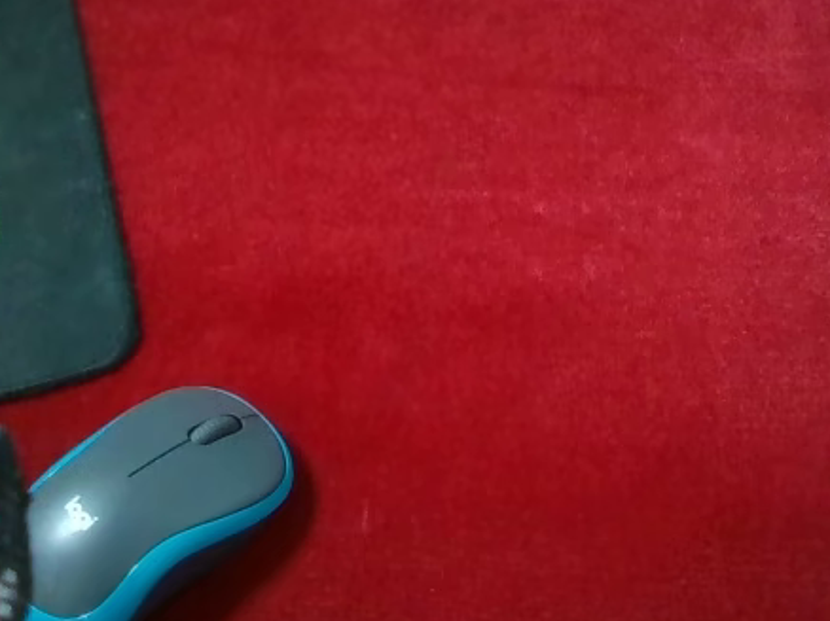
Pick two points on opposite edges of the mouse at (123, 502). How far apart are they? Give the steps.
Physical span ≈ 5.0 cm
Endpoints: (78, 446), (176, 567)
Apparent span = √((176 - 78)² + (567 - 446)²) = 156 px
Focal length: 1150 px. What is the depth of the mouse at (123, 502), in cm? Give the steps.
Distance = focal length · physical span / apparent span = 1150 · 5.0 / 156 = 36.9 cm
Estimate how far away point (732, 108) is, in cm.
49.1
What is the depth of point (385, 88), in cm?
50.5
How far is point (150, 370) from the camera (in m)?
0.417
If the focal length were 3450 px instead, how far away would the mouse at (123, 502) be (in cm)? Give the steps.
Distance = focal length · physical span / apparent span = 3450 · 5.0 / 156 = 110.6 cm
